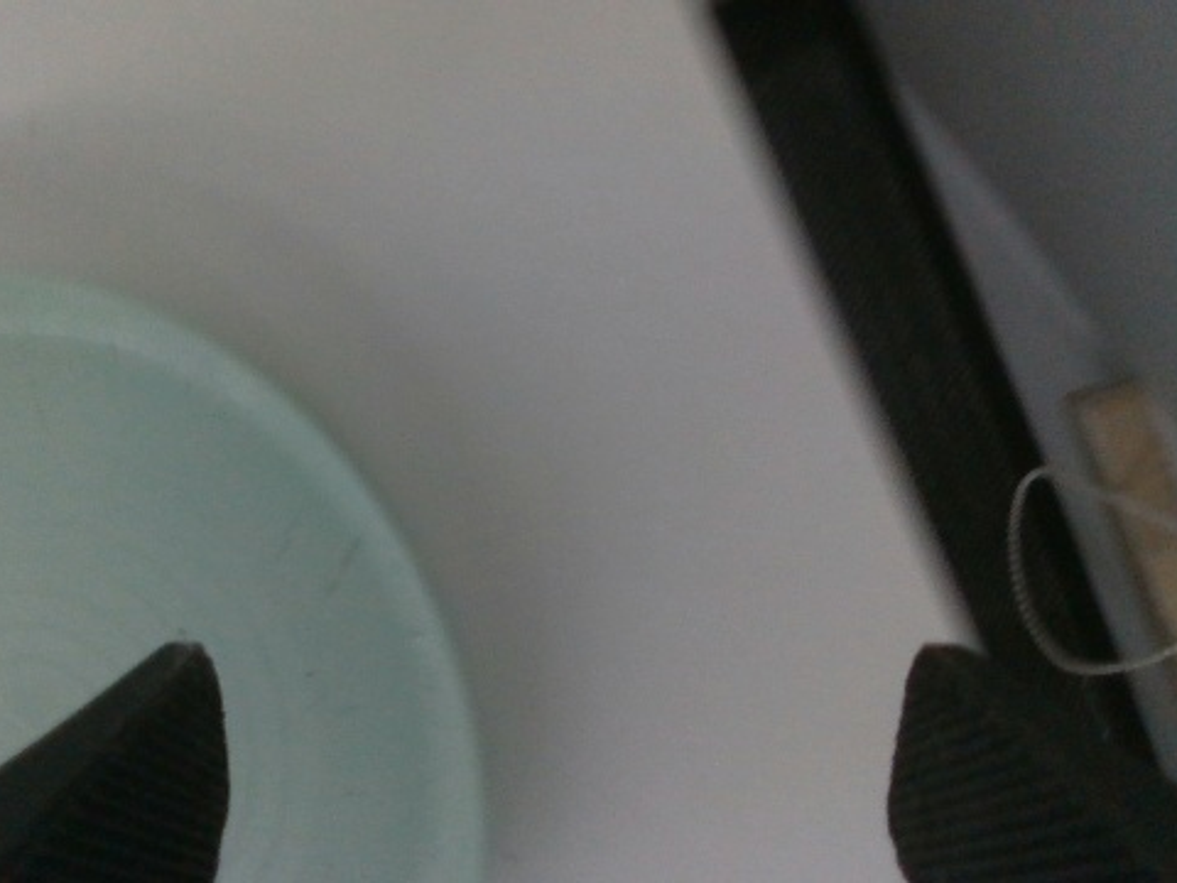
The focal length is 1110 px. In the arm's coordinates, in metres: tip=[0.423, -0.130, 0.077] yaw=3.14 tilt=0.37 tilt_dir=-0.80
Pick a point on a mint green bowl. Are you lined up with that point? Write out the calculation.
Mint green bowl: pixel (33, 494)
Where the gripper would land: (652, 581)
Offset right in the picture ≈ -0.115 m
Offset up in the picture ≈ 0.012 m
Picture right, in the arm's axes = (cos(yaw), sin(yaw)) = (cos(3.14), sin(3.14)) = (-1.000, 0.002)
Picture up, in the arm's axes = (-sin(yaw), cos(yaw)) = (-0.002, -1.000)
Move = offset right × picture right + offset up × picture up = -0.115 × (-1.000, 0.002) + 0.012 × (-0.002, -1.000) = (0.115, -0.012) m
Target = tip + move = (0.423, -0.130) + (0.115, -0.012) = (0.538, -0.142) m
Length of the move = √(0.115² + (-0.012)²) = 0.116 m
Lined up (within 0.02 m)? 0.116 ≥ 0.02, so no
